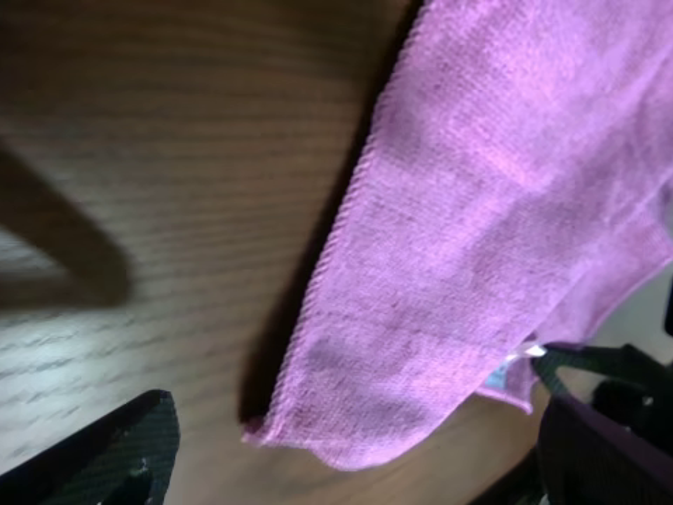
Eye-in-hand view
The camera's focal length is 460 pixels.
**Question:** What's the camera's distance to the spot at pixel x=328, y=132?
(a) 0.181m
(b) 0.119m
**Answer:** b

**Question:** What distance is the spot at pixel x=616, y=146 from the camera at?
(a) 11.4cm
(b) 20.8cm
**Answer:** b

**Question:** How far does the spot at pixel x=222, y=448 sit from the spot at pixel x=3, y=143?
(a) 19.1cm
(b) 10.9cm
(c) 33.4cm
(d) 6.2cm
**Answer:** b

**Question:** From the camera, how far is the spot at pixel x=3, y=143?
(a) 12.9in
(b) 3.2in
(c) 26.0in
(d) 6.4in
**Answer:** b

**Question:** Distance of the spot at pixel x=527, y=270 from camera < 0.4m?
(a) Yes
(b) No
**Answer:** a

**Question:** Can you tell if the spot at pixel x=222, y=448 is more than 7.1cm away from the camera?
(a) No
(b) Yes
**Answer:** b

